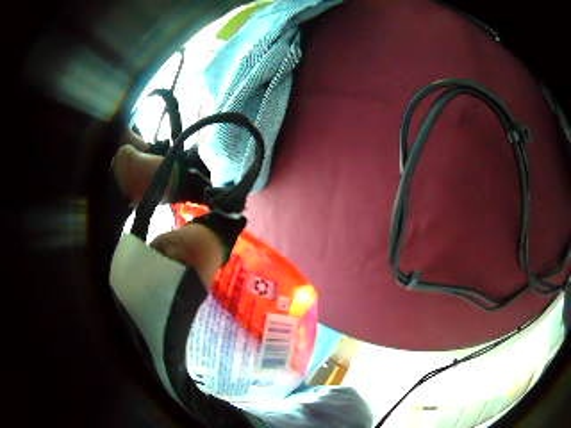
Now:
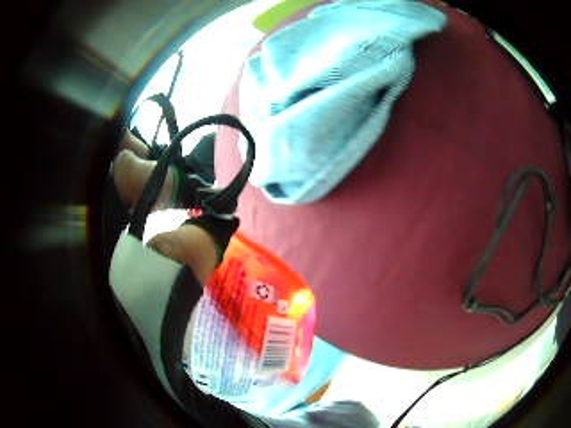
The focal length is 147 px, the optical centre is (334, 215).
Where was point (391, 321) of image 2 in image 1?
[350, 296]
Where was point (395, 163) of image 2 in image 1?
[303, 141]
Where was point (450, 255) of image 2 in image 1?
[377, 224]
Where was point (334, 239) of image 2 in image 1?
[281, 219]
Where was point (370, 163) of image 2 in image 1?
[287, 146]
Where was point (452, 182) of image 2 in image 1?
[356, 143]
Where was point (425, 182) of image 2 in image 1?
[330, 151]
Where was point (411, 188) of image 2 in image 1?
[319, 160]
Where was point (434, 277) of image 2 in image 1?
[369, 248]
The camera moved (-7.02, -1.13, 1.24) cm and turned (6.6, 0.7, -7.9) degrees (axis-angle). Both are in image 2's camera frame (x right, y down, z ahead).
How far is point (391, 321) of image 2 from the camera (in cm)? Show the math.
Match in image 1: (350, 296)
Lens distortion: too large to triangulate
Depth ≈ 14.6 cm
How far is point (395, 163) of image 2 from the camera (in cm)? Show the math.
Match in image 1: (303, 141)
Lens distortion: too large to triangulate
Depth ≈ 10.9 cm
